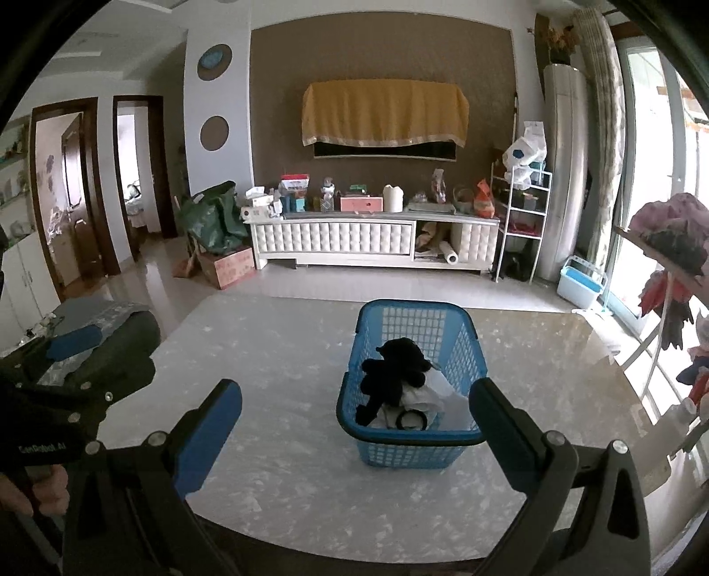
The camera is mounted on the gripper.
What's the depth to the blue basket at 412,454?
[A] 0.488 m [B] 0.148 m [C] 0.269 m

C

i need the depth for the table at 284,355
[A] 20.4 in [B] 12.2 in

A

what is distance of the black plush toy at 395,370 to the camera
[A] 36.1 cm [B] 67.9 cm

A

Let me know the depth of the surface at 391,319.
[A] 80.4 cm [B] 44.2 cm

B

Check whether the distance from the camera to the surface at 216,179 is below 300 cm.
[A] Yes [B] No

A

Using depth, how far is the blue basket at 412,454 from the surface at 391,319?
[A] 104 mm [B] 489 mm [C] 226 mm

C

